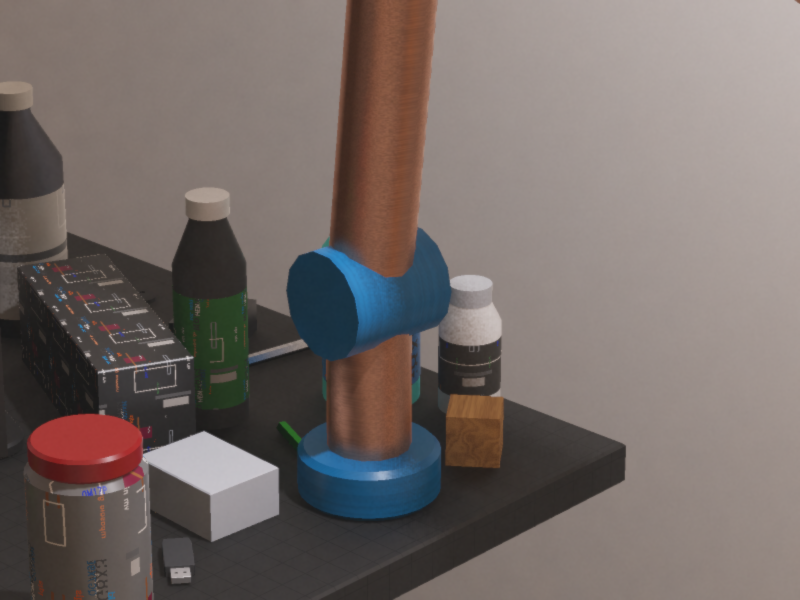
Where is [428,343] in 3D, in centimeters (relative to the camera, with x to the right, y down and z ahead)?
(2.4, 3.7, 226.3)

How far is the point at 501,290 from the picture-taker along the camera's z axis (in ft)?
7.17

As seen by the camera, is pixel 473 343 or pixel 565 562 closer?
pixel 473 343

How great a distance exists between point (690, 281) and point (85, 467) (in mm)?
685

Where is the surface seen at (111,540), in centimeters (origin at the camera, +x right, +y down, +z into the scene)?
(-16.4, 13.7, 151.3)

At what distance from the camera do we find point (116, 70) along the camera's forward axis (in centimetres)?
245.1

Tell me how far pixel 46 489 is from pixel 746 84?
689 millimetres

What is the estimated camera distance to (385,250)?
1647mm

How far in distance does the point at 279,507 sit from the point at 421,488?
9.4 centimetres

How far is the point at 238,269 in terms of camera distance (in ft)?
5.90

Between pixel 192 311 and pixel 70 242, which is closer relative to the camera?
pixel 192 311

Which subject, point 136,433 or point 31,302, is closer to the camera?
point 136,433

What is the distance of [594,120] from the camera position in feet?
6.76

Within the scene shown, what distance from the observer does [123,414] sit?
69.08 inches

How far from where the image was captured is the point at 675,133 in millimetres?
2009

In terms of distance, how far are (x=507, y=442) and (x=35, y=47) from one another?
894 millimetres

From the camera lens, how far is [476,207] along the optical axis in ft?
7.14
